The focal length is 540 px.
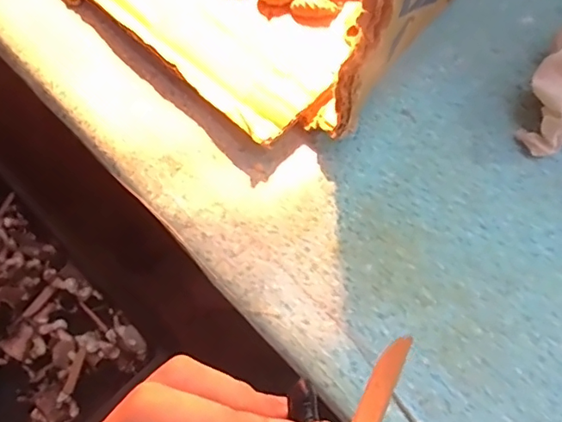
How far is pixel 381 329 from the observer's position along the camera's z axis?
9.35 inches

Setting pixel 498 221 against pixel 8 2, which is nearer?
pixel 498 221

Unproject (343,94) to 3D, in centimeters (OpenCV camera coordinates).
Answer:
(2.7, -4.9, 22.8)

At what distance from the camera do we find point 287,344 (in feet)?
0.77

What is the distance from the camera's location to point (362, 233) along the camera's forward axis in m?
0.25

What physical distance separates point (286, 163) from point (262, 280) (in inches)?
2.39

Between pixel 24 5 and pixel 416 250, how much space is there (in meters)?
0.25

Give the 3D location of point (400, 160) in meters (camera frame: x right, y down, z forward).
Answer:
(0.060, -0.025, 0.268)

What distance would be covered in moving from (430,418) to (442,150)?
12.9 centimetres

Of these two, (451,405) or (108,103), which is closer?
(451,405)

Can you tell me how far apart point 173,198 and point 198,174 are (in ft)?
0.06

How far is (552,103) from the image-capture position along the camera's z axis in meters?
0.25

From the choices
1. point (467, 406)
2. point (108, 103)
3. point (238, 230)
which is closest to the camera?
point (467, 406)

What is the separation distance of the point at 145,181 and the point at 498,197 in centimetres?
17.3

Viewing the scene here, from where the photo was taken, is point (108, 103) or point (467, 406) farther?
point (108, 103)

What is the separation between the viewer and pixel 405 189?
0.26 m

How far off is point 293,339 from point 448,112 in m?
0.14

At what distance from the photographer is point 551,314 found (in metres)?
0.24

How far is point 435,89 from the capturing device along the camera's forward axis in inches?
11.12

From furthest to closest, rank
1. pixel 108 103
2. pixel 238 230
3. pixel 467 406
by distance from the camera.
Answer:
pixel 108 103 → pixel 238 230 → pixel 467 406

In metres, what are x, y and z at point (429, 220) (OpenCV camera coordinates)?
(0.071, 0.005, 0.256)

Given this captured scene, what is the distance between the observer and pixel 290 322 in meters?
0.24

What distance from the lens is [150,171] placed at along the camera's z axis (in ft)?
0.88
